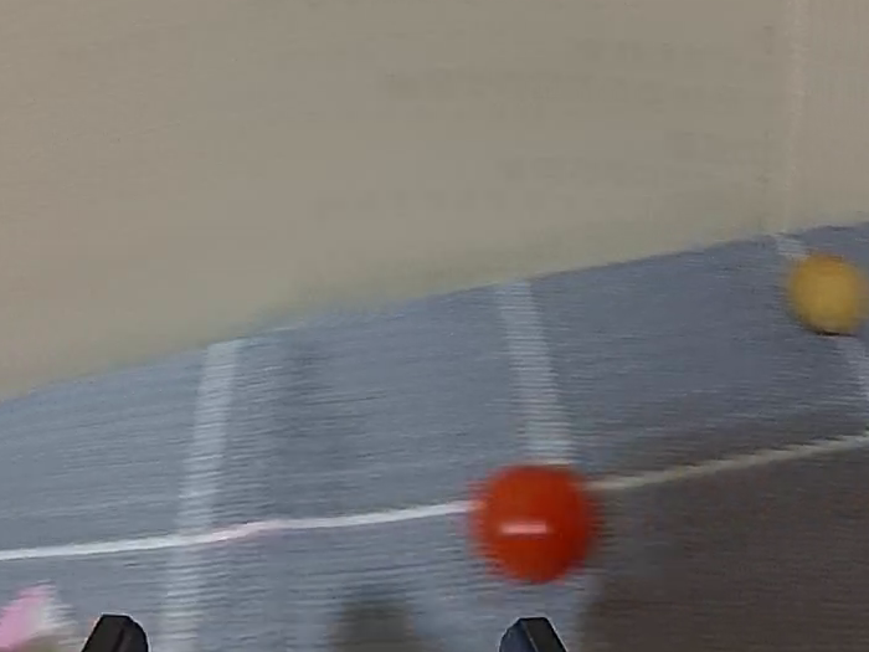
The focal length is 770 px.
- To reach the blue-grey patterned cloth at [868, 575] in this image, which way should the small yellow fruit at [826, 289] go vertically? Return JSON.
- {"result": "down"}
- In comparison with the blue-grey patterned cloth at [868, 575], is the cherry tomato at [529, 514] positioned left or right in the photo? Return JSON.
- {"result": "left"}
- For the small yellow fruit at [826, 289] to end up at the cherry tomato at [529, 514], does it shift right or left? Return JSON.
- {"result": "left"}
